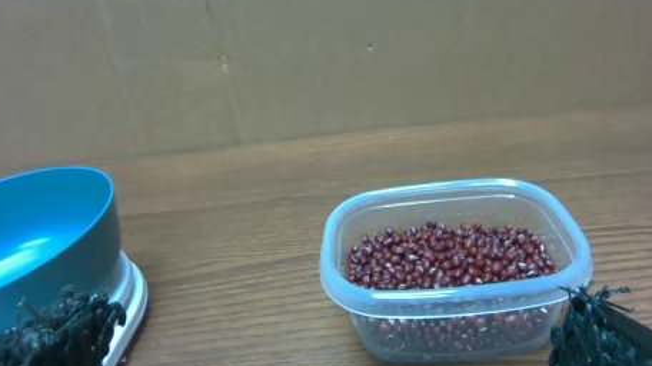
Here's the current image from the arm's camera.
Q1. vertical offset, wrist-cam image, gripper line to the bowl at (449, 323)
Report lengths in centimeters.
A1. 12.3 cm down

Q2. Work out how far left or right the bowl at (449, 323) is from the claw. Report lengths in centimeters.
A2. 6.0 cm to the right

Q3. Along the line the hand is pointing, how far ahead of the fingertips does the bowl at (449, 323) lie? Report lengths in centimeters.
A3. Approx. 12.0 cm

